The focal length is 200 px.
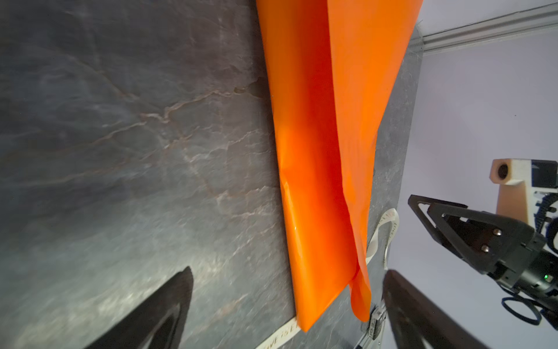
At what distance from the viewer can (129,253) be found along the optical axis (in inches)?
4.80

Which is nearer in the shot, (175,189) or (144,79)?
(144,79)

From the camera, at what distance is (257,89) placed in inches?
6.61

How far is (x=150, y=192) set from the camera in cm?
12.5

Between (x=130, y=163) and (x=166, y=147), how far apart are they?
2.2 centimetres

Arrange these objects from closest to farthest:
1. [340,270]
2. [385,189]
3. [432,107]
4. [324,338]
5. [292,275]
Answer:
[292,275], [340,270], [324,338], [385,189], [432,107]

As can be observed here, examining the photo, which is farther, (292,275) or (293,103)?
(292,275)

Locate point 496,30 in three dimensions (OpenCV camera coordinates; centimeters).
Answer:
(46.5, -28.5, 42.5)

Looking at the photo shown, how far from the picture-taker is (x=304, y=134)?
17.9 cm

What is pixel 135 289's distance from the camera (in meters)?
0.127

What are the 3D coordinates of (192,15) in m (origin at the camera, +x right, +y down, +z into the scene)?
(-0.057, -0.093, 0.126)

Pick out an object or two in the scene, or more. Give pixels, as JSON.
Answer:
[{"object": "wrap", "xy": [317, 151]}]

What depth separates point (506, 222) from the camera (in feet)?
0.698

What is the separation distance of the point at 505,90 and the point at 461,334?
614 millimetres

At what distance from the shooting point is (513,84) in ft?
1.391

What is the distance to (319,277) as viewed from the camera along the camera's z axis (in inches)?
9.12

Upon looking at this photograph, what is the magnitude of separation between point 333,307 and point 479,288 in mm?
435

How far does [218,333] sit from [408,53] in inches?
21.89
